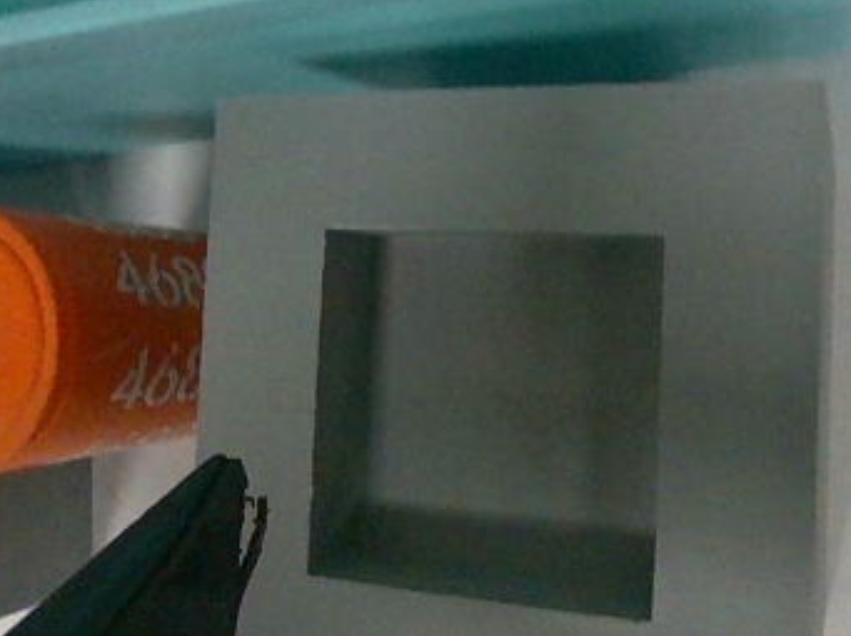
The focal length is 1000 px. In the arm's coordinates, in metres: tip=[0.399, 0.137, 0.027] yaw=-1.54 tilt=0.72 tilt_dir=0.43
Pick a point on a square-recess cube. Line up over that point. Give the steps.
Square-recess cube: pixel (752, 280)
Going straight down, the gripper lands at: (661, 445)
Error right in the picture ≈ 0.012 m
Error up in the picture ≈ 0.021 m
Picture right, in the arm's axes = (cos(yaw), sin(yaw)) = (cos(-1.54), sin(-1.54)) = (0.031, -1.000)
Picture up, in the arm's axes = (-sin(yaw), cos(yaw)) = (1.000, 0.031)
Move = error right × picture right + error up × picture up = 0.012 × (0.031, -1.000) + 0.021 × (1.000, 0.031) = (0.021, -0.011) m
Target = tip + move = (0.399, 0.137) + (0.021, -0.011) = (0.420, 0.126) m
Length of the move = √(0.021² + (-0.011)²) = 0.024 m
Lined up before the move (within 0.02 m)? 0.024 ≥ 0.02, so no
